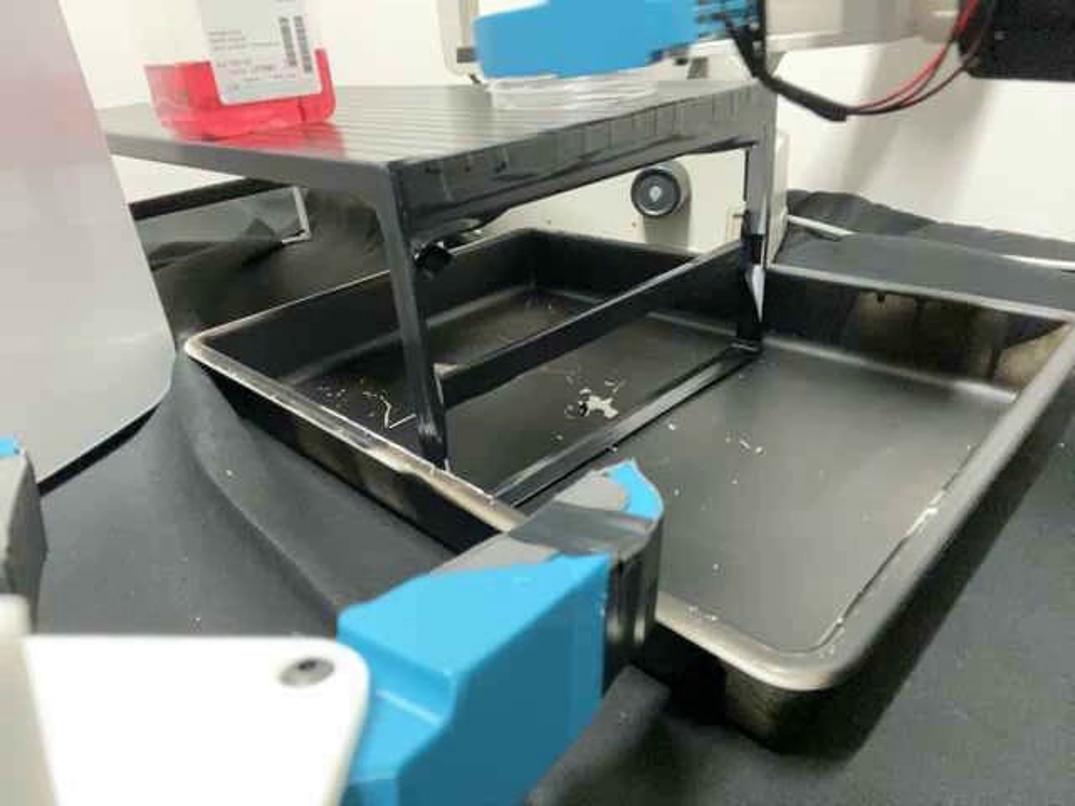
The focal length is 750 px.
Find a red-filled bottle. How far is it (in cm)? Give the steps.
Position in the image: (237, 68)
Opposite edges: (146, 75), (320, 44)
Size in pixels = √((320 - 146)² + (75 - 44)²) = 177 px
Actual size ≈ 9.0 cm
Distance from the camera = focal length × actual size / size in pixels = 750 × 9.0 / 177 = 38.1 cm
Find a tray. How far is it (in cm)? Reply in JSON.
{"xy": [818, 465], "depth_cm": 35.3}
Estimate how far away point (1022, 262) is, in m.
0.545
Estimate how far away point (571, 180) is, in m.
0.306
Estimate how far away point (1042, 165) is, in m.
0.602
